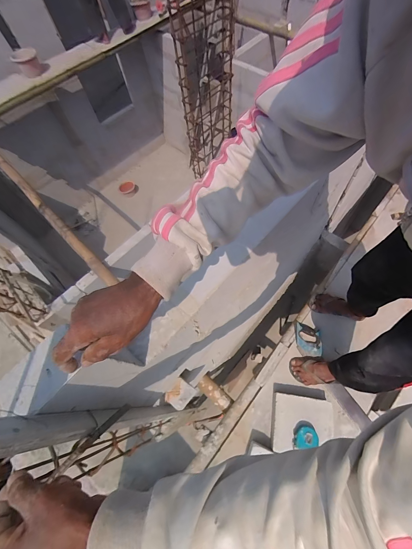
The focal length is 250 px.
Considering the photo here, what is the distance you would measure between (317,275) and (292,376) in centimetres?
145.5

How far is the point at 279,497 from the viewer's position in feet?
0.720

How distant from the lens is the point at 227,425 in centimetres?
105.3

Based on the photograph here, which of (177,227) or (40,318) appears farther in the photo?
(40,318)

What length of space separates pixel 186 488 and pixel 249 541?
0.077 meters

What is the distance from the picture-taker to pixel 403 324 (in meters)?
0.614

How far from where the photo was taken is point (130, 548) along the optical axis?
0.228 meters

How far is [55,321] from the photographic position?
5.228 feet

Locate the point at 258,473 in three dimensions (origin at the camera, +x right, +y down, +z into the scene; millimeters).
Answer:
(55, 202, 257)

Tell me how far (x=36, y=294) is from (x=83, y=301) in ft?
5.085

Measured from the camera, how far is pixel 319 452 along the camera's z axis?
249 mm

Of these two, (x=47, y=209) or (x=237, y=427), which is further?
(x=47, y=209)

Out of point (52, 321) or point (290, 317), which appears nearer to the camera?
point (52, 321)

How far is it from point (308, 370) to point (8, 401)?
1.031 metres

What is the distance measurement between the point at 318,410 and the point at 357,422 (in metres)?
0.188

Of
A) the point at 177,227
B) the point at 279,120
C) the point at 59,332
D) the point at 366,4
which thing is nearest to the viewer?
the point at 366,4

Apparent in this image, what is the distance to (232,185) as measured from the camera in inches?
12.50

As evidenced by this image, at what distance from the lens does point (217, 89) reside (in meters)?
1.516

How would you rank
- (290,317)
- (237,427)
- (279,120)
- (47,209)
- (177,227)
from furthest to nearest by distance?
1. (290,317)
2. (47,209)
3. (237,427)
4. (177,227)
5. (279,120)

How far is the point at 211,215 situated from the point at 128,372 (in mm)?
344

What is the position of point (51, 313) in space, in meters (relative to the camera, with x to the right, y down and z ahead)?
(-0.902, 0.227, 1.536)

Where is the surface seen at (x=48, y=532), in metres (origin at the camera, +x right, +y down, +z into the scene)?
(-0.146, 0.241, 0.245)

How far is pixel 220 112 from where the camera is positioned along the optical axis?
164.0 cm
